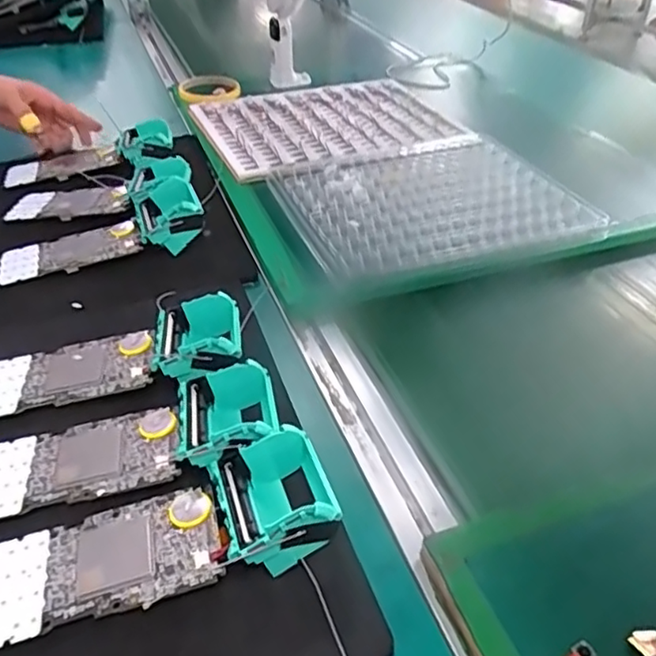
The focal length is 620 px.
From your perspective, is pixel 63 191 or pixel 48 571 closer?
pixel 48 571

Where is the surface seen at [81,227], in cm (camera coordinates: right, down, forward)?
(-25.3, -10.3, 63.3)

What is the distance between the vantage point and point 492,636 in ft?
1.02

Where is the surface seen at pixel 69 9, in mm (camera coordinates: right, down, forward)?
(-561, -693, 1344)

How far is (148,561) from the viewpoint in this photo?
0.33 metres

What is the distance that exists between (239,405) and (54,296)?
9.35 inches

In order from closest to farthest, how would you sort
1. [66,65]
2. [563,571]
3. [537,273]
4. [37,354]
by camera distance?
1. [563,571]
2. [37,354]
3. [537,273]
4. [66,65]

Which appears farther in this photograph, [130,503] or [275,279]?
[275,279]

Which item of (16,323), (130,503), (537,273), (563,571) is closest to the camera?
(563,571)

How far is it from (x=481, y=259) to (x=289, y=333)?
198mm

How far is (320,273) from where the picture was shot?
1.809 ft

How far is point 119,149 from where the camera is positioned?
2.421 feet

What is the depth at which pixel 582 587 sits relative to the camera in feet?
1.06

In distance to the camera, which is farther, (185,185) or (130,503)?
(185,185)

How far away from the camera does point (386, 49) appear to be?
1700mm

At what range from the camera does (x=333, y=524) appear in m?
0.33

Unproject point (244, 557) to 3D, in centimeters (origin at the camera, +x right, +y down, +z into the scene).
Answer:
(-4.3, 11.8, 31.7)

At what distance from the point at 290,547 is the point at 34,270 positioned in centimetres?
39.2

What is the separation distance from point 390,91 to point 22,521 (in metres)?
0.79

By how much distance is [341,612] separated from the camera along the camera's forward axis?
12.63 inches

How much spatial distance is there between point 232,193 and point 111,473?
394mm

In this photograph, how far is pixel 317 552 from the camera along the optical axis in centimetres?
34.2

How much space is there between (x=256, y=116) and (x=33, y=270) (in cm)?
39.9
